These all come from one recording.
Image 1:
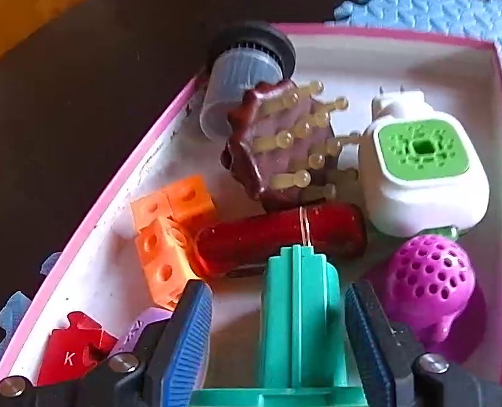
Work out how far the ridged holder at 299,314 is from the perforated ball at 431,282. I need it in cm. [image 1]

Straight-line distance, the ridged holder at 299,314 to the perforated ball at 431,282: 4.3 centimetres.

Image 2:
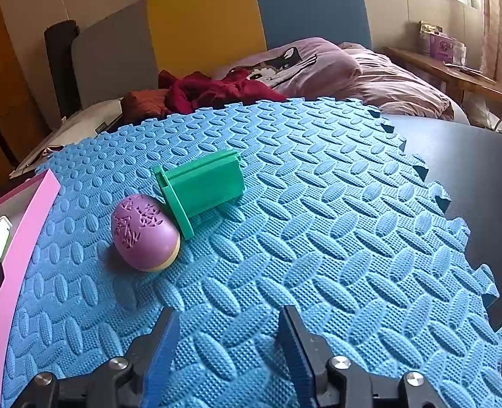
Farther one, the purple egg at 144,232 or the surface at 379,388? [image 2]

Out of the purple egg at 144,232 and the surface at 379,388, the one further from the camera is the purple egg at 144,232.

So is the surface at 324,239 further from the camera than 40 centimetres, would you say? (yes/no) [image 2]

no

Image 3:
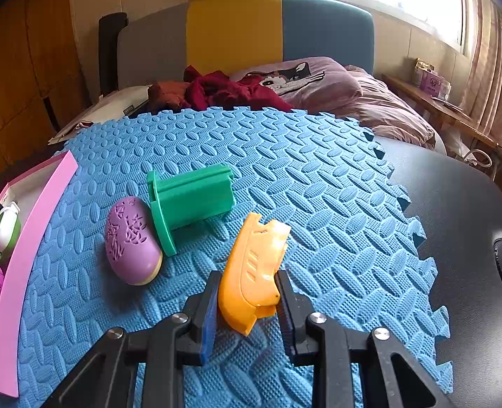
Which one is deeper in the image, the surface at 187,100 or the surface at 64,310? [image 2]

Of the two, the surface at 64,310 and the surface at 187,100, the farther is the surface at 187,100.

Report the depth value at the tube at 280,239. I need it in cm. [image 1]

Judging by eye, the tube at 280,239 is 15.4 centimetres from the camera.

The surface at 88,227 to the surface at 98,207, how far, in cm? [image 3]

distance from the surface at 88,227 to the surface at 98,207 is roughly 2.6 centimetres

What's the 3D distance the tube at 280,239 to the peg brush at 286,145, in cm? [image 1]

The Euclidean distance from the tube at 280,239 to the peg brush at 286,145 measures 3.8 centimetres.

